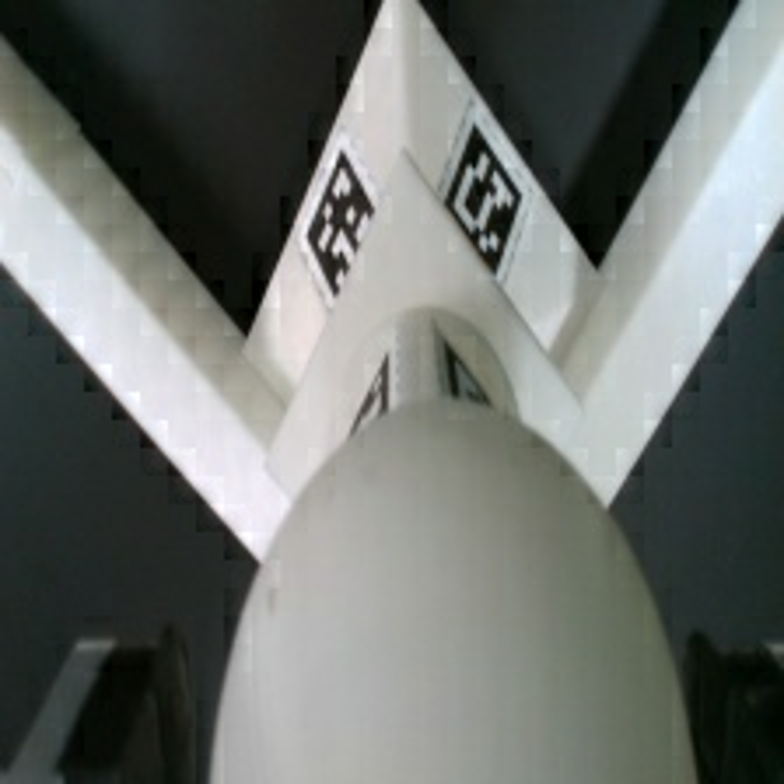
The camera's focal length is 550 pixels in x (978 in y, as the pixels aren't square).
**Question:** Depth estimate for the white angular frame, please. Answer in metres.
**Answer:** 0.151

